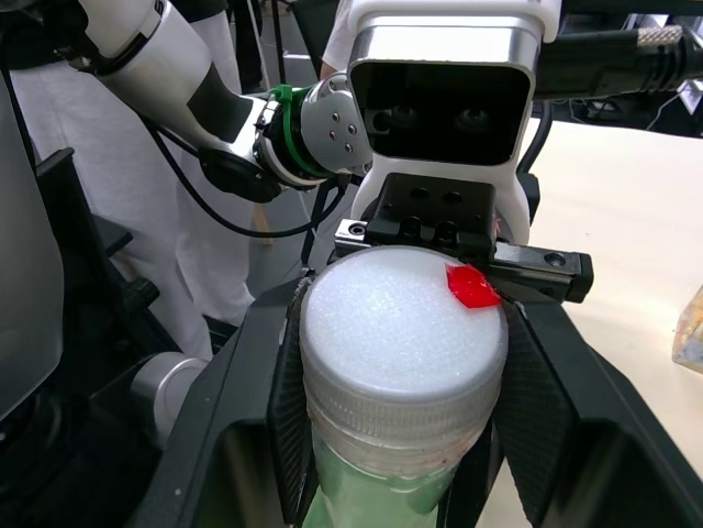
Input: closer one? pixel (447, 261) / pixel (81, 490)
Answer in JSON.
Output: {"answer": "pixel (447, 261)"}
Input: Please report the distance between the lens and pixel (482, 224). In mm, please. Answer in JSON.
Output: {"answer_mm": 116}
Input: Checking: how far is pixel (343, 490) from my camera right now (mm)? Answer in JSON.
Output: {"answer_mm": 91}
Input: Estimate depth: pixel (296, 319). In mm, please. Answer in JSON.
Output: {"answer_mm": 78}
